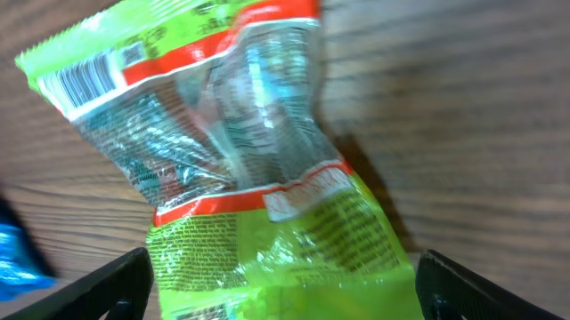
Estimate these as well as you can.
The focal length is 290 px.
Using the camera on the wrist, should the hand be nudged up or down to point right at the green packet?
Move down in the image.
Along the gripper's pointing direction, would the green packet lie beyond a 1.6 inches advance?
no
